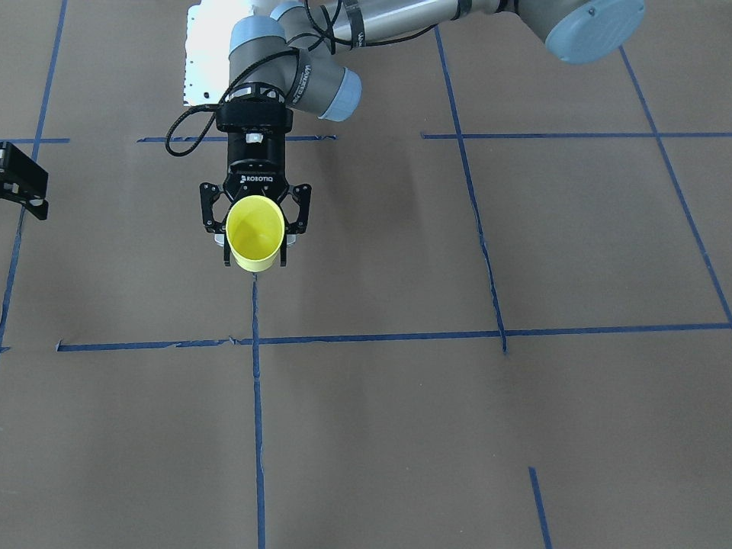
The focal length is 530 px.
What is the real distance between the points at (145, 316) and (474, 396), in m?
0.533
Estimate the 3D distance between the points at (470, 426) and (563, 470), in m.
0.145
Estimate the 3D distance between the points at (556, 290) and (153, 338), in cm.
67.4
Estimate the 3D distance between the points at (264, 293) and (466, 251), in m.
0.361
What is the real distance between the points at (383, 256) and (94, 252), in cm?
49.0
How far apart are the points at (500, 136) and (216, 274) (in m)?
0.613
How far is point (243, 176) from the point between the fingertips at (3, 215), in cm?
27.6
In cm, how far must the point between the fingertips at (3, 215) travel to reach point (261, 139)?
30.4
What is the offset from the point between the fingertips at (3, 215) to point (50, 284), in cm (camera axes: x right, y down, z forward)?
-8.5, 7.7, 29.6
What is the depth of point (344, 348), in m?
0.839
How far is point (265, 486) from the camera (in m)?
0.748
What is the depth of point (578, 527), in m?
0.747
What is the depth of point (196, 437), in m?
0.775
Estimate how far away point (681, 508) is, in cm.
75.7
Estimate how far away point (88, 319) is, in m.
0.840
